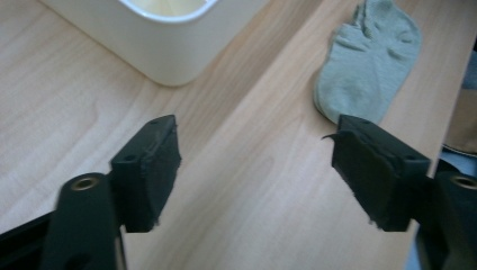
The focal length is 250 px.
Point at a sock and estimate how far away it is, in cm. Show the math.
Position in the image: (372, 53)
Opposite edges: (333, 44), (402, 84)
Size in the image = √((402 − 333)² + (84 − 44)²) = 80 px
Physical size ≈ 7.9 cm
Depth = focal length × physical size / size in the image = 250 × 7.9 / 80 = 24.7 cm
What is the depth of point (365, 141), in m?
0.08
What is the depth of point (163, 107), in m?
0.19
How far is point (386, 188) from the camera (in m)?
0.07
